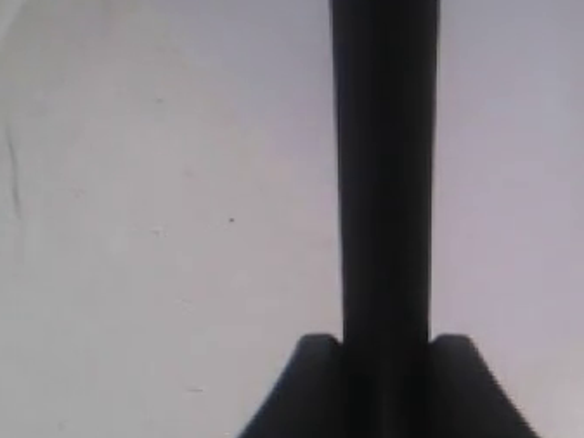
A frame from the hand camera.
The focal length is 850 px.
From the lens, point (151, 359) is about 21.8 centimetres away.
The camera is separated from point (0, 343) by 23.0 centimetres.
The nearer to the camera, of point (264, 423) and point (44, 2), is point (264, 423).
The camera sees point (115, 276) at a depth of 20.2 centimetres.
